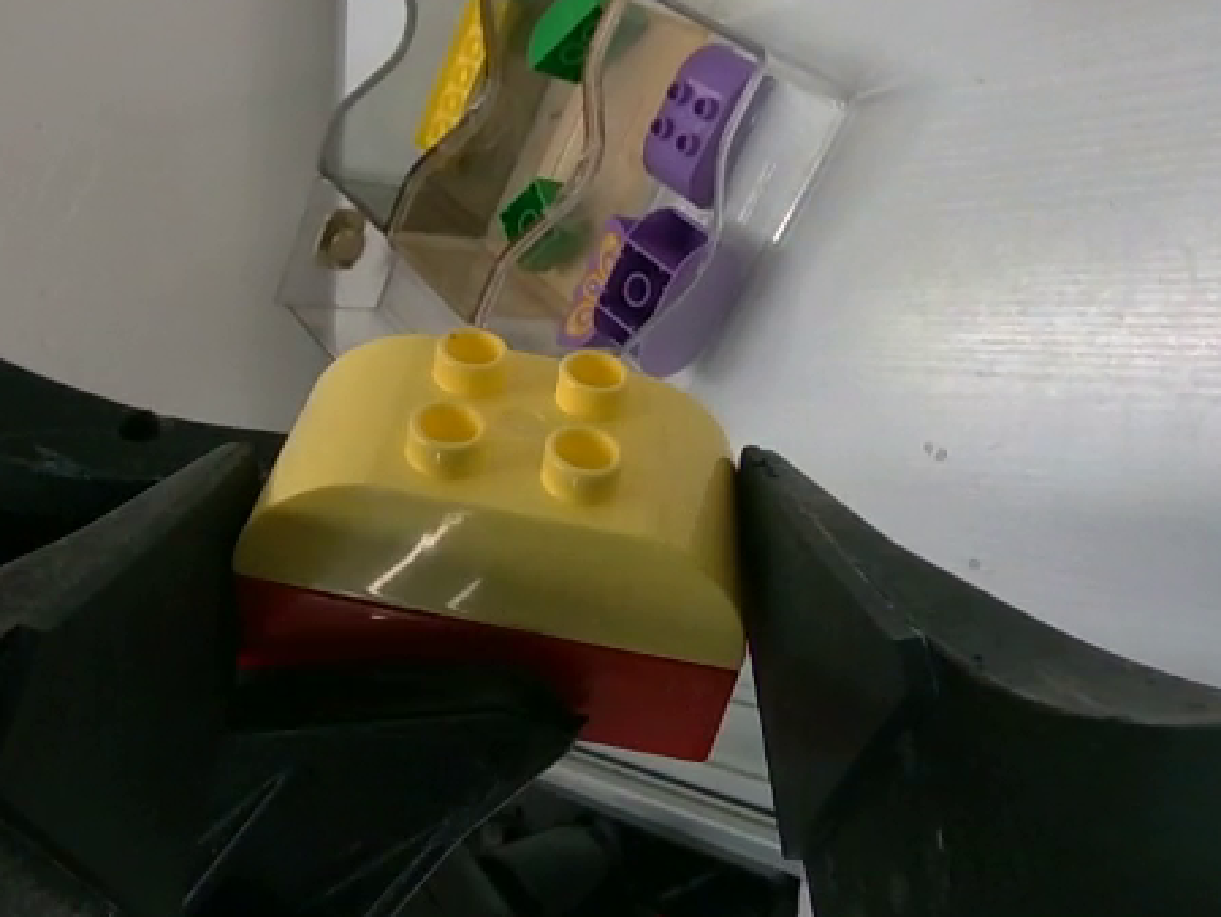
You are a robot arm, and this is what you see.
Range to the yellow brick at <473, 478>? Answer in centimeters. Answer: Around 12.5 centimeters
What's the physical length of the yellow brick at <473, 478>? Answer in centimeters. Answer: Around 5.7 centimeters
